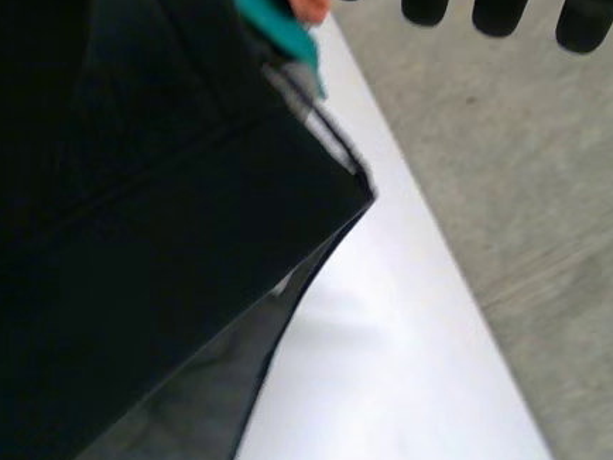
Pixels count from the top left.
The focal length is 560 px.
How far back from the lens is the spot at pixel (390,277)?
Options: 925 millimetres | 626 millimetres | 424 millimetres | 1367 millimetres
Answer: 424 millimetres
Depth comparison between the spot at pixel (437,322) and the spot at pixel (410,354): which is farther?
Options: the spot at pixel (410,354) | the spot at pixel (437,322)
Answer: the spot at pixel (437,322)
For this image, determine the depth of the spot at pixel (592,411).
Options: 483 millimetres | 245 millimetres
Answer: 483 millimetres
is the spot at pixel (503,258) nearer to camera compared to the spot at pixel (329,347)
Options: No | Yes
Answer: No
